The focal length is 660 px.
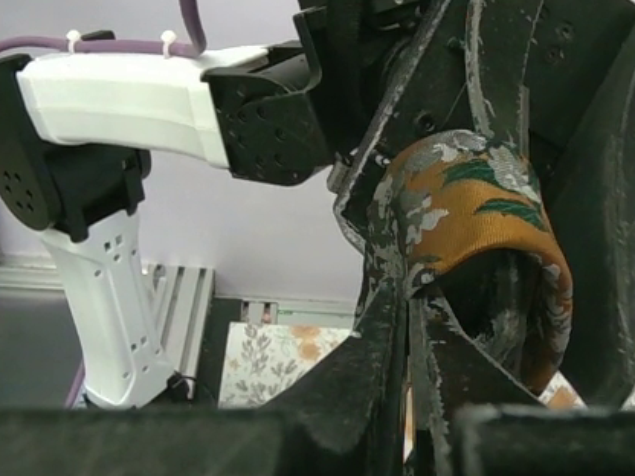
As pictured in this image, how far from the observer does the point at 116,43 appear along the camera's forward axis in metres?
0.433

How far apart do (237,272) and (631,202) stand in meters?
0.844

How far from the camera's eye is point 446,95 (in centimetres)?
18.1

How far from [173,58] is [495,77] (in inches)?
10.26

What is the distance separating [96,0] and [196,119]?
0.447 m

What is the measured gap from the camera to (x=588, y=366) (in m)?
0.145

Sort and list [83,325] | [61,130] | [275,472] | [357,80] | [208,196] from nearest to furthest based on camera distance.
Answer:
[275,472]
[357,80]
[61,130]
[83,325]
[208,196]

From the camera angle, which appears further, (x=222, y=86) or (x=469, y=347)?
(x=222, y=86)

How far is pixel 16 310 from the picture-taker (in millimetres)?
905

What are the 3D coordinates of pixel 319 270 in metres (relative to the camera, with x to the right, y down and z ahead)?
(0.007, 0.047, 0.973)

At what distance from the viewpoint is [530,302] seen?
0.137 m

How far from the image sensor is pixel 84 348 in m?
0.599

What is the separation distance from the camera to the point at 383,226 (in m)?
0.160

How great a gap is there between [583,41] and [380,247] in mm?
93

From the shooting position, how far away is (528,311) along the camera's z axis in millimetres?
137

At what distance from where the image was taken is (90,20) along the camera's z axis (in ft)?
2.426

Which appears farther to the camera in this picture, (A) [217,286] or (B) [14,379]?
(A) [217,286]

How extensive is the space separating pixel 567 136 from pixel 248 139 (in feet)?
0.580

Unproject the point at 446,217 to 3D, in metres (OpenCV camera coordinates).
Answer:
(0.027, -0.004, 0.137)

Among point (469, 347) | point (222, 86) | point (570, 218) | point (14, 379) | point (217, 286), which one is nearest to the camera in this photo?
point (469, 347)

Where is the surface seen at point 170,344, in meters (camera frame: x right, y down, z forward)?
(-0.182, 0.133, 0.877)

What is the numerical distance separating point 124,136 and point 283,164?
13.7 cm

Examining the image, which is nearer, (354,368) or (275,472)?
(275,472)
